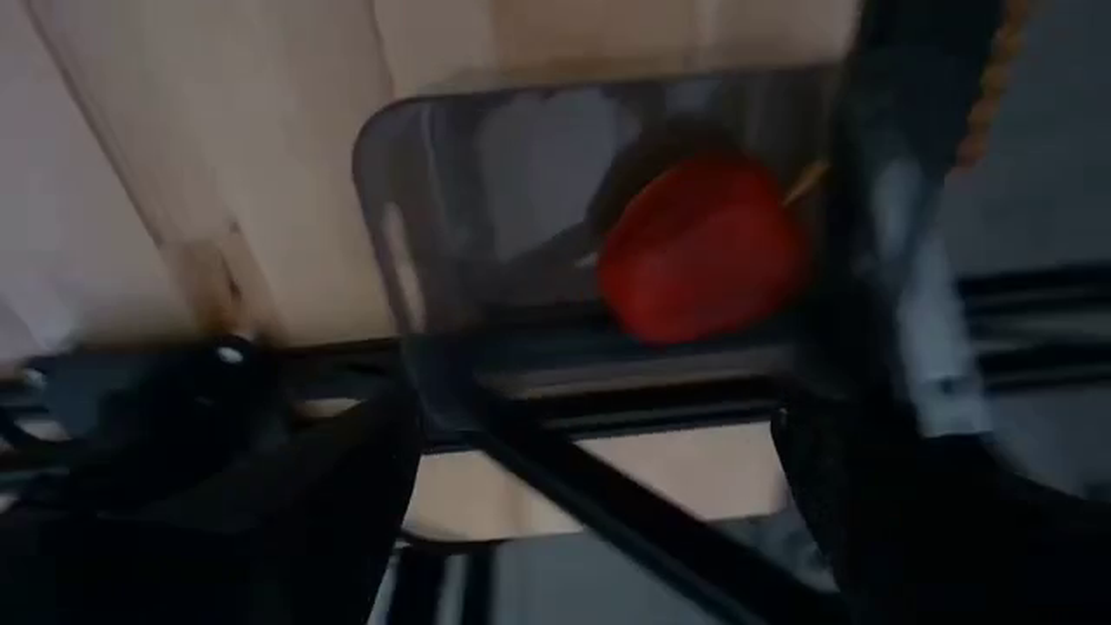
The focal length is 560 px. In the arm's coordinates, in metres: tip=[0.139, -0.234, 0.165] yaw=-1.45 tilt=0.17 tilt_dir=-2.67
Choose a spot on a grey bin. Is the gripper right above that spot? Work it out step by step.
Grey bin: pixel (504, 191)
Spot straight below the gripper: (559, 176)
Offset right in the picture ≈ -0.026 m
Offset up in the picture ≈ -0.007 m
Picture right, in the arm's axes = (cos(yaw), sin(yaw)) = (cos(-1.45), sin(-1.45)) = (0.121, -0.993)
Picture up, in the arm's axes = (-sin(yaw), cos(yaw)) = (0.993, 0.121)
Move = offset right × picture right + offset up × picture up = -0.026 × (0.121, -0.993) + (-0.007) × (0.993, 0.121) = (-0.010, 0.025) m
Target = tip + move = (0.139, -0.234) + (-0.010, 0.025) = (0.129, -0.209) m
Distance to move = √((-0.010)² + 0.025²) = 0.027 m
Lined up (within 0.02 m)? 0.027 ≥ 0.02, so no
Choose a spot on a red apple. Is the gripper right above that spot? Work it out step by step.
Red apple: pixel (705, 243)
Spot straight below the gripper: (559, 176)
Offset right in the picture ≈ 0.052 m
Offset up in the picture ≈ -0.010 m
Picture right, in the arm's axes = (cos(yaw), sin(yaw)) = (cos(-1.45), sin(-1.45)) = (0.121, -0.993)
Picture up, in the arm's axes = (-sin(yaw), cos(yaw)) = (0.993, 0.121)
Move = offset right × picture right + offset up × picture up = 0.052 × (0.121, -0.993) + (-0.010) × (0.993, 0.121) = (-0.004, -0.053) m
Target = tip + move = (0.139, -0.234) + (-0.004, -0.053) = (0.135, -0.287) m
Distance to move = √((-0.004)² + (-0.053)²) = 0.053 m
Lined up (within 0.02 m)? 0.053 ≥ 0.02, so no
